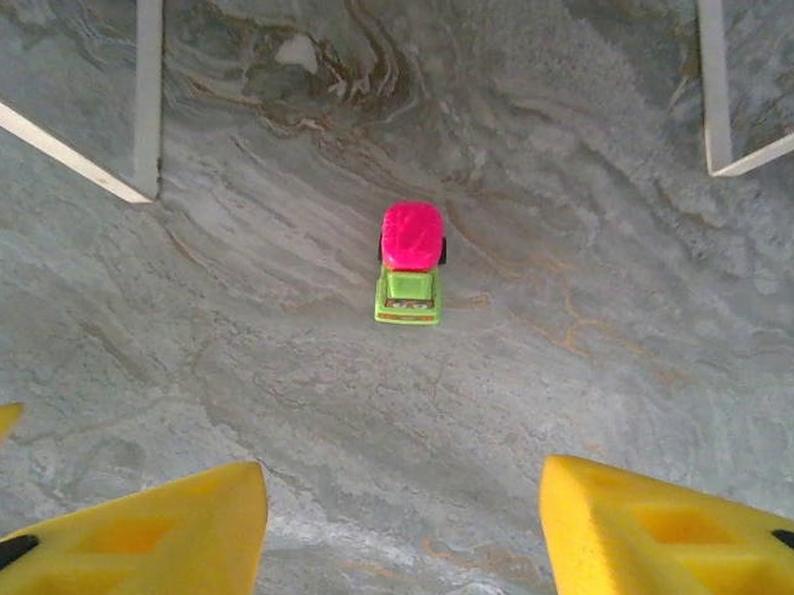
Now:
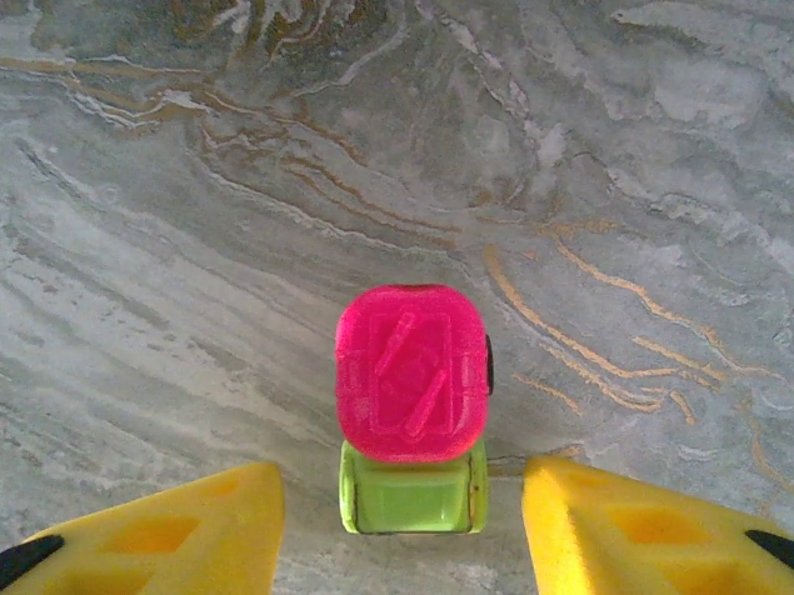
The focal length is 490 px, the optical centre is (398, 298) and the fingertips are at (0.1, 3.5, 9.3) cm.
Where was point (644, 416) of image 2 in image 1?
[517, 284]
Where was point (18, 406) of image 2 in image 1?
[219, 260]
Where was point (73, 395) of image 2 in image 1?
[245, 256]
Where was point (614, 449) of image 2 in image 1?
[502, 298]
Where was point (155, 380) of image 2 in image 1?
[287, 252]
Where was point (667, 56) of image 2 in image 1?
[535, 122]
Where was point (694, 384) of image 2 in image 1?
[540, 270]
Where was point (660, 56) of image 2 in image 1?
[532, 122]
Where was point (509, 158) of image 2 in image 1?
[461, 162]
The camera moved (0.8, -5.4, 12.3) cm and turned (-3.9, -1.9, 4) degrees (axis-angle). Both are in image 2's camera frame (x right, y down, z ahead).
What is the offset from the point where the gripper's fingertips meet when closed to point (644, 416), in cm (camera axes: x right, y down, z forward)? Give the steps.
Match in image 1: (517, 284)
Lens distortion: small
Without the rotation = (517, 284) rotated by (3.9, 1.9, -4) degrees = (533, 241)
Disparity in y = 241 - 416 = -175 px
Pixels from centre = 241 - 298 = -57 px
Depth = (focal length * move down - pixels from centre * move ahead) / disparity = (490 * (-5.4) - (-57) * 12.3) / (-175) = (-2646 - (-701.1)) / (-175) = -1944.9 / (-175) = 11.1 cm
Right of the camera = (x - centre x) * depth / focal length = (644 - 398) * 11.1 / 490 = 5.6 cm
Down from the camera = (y - centre y) * depth / focal length = (416 - 298) * 11.1 / 490 = 2.7 cm
From the fingertips = (right, down, depth) - fingertips = (5.6, 2.7, 11.1) - (0.1, 3.5, 9.3) = (5.5, -0.8, 1.8) cm
Is that point where the fingertips would close? no
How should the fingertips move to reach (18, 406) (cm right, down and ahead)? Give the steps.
Match in image 1: (219, 260)
Lens distortion: small
Without the rotation = (219, 260) rotated by (3.9, 1.9, -4) degrees = (233, 239)
Disparity in x = 233 - 18 = 215 px
Pixels from centre = 233 - 398 = -165 px
Depth = (focal length * move right - pixels from centre * move ahead) / disparity = (490 * 0.8 - (-165) * 12.3) / 215 = (392 - (-2029.5)) / 215 = 2421.5 / 215 = 11.3 cm
Right of the camera = (x - centre x) * depth / focal length = (18 - 398) * 11.3 / 490 = -8.8 cm
Down from the camera = (y - centre y) * depth / focal length = (406 - 298) * 11.3 / 490 = 2.5 cm
From the fingertips = (right, down, depth) - fingertips = (-8.8, 2.5, 11.3) - (0.1, 3.5, 9.3) = (-8.9, -1.0, 2.0) cm
Is that point where the fingertips would close? no
